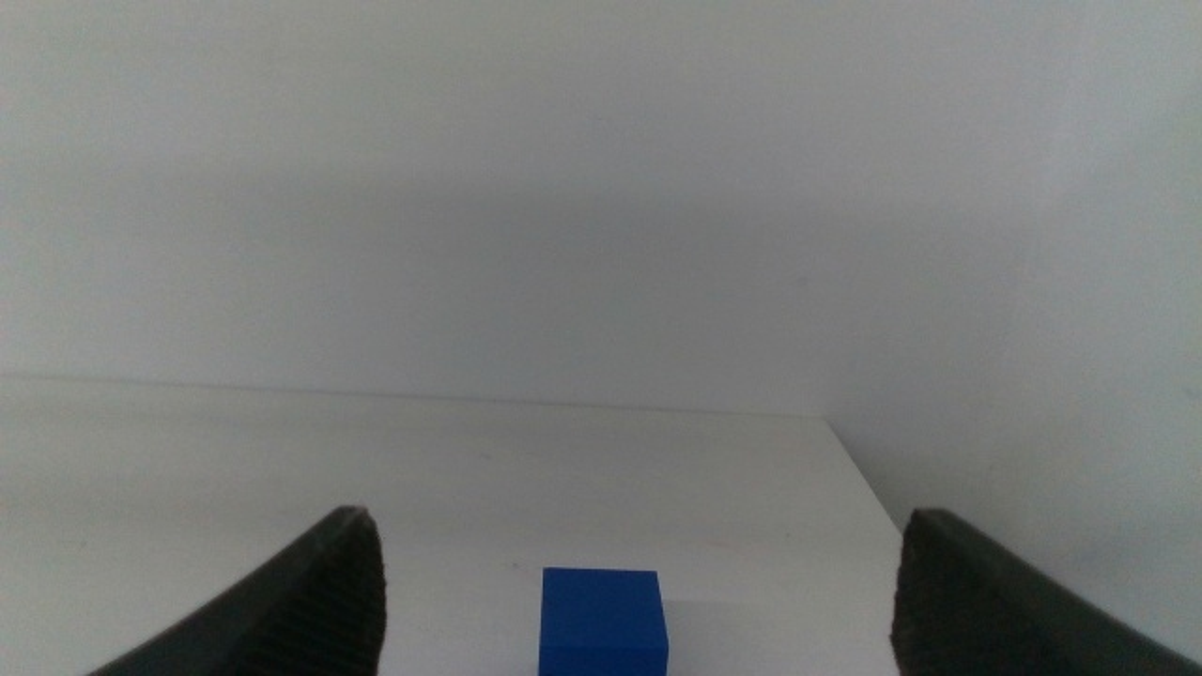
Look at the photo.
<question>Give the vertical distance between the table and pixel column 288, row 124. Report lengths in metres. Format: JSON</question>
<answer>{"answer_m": 0.200}</answer>
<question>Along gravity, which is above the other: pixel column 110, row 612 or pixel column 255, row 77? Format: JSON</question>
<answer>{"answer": "pixel column 255, row 77"}</answer>
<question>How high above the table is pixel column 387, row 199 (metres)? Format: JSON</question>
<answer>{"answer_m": 0.152}</answer>
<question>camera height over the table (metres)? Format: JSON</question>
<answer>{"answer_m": 0.262}</answer>
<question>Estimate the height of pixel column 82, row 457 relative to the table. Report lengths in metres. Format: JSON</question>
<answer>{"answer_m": 0.000}</answer>
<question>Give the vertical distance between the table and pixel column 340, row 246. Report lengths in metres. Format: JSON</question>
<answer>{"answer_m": 0.115}</answer>
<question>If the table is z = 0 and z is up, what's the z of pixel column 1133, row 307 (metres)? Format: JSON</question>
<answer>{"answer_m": 0.139}</answer>
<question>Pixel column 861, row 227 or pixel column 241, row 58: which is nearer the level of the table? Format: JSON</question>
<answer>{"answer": "pixel column 861, row 227"}</answer>
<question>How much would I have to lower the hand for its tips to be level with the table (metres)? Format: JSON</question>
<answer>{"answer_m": 0.196}</answer>
